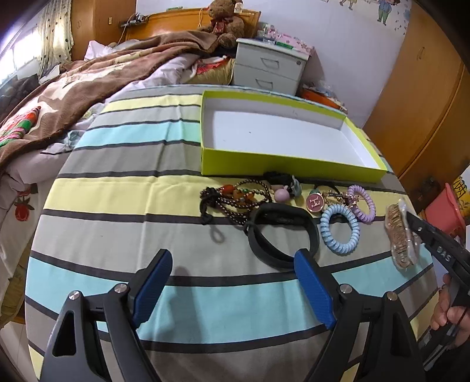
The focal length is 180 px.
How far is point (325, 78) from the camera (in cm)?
99.1
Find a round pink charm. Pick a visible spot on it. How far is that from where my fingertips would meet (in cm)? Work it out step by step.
Where the fingertips would meet: pixel (232, 249), depth ≈ 13.1 cm
Round pink charm: pixel (315, 202), depth ≈ 17.2 cm
Ahead = object depth - fingertip depth = 17.2 - 13.1 = 4.1 cm
Right of the fingertips ≈ 8.5 cm
Down from the fingertips ≈ -3.5 cm
Straight-line distance = sqrt(ahead^2 + right^2 + down^2) = sqrt(4.1^2 + 8.5^2 + (-3.5)^2) = 10.1 cm
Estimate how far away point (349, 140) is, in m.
0.283
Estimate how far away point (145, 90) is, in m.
0.297
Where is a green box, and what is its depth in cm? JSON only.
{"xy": [282, 164], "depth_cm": 17.5}
